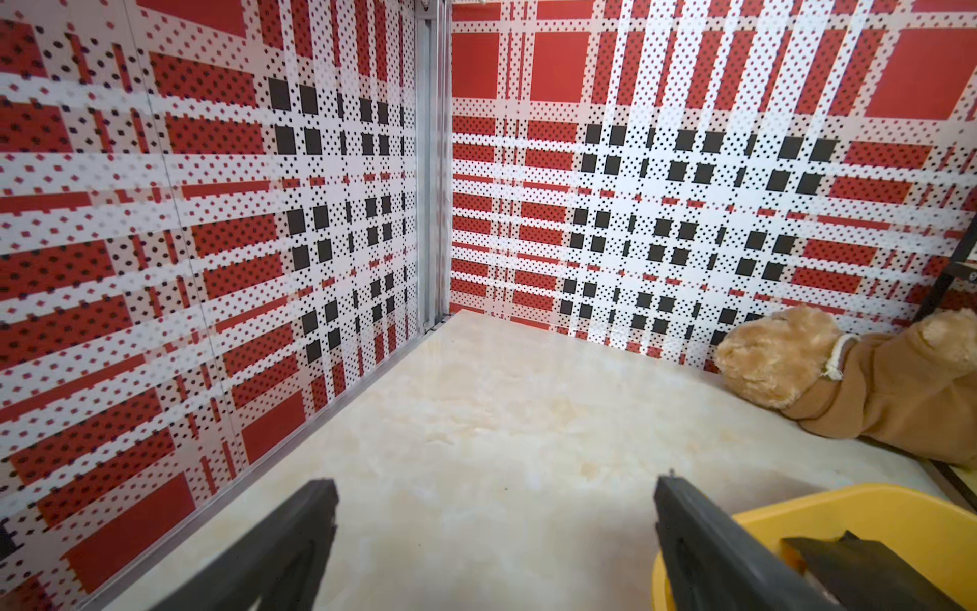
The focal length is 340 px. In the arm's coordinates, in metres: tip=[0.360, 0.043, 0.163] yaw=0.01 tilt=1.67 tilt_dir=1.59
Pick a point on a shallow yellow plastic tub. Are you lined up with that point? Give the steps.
Shallow yellow plastic tub: pixel (883, 520)
Spot straight below the gripper: below the image
Offset right in the image ≈ 0.280 m
Offset up in the image ≈ 0.099 m
Image right, in the arm's axes = (cos(yaw), sin(yaw)) = (cos(0.01), sin(0.01)) = (1.000, 0.010)
Image up, in the arm's axes = (-sin(yaw), cos(yaw)) = (-0.010, 1.000)
Move = offset right × image right + offset up × image up = 0.280 × (1.000, 0.010) + 0.099 × (-0.010, 1.000) = (0.279, 0.102) m
New position = tip + move = (0.360, 0.043) + (0.279, 0.102) = (0.639, 0.145) m
Length of the move = √(0.279² + 0.102²) = 0.297 m
Lined up (within 0.02 m)? 0.297 ≥ 0.02, so no
